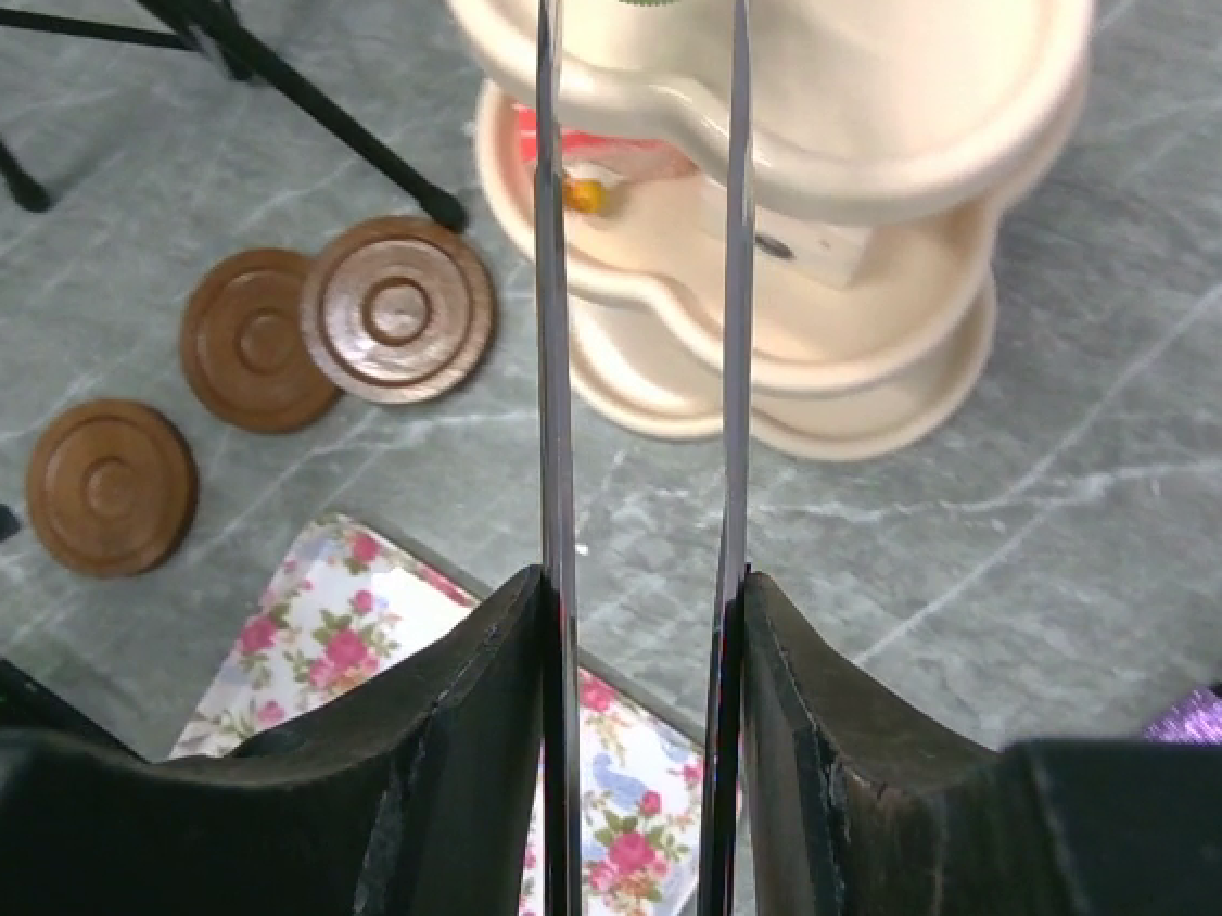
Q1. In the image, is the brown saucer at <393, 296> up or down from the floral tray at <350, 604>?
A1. up

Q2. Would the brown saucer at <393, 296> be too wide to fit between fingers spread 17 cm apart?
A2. No.

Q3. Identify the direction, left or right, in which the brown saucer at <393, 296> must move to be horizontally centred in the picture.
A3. right

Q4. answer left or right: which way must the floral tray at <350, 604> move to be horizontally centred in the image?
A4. right

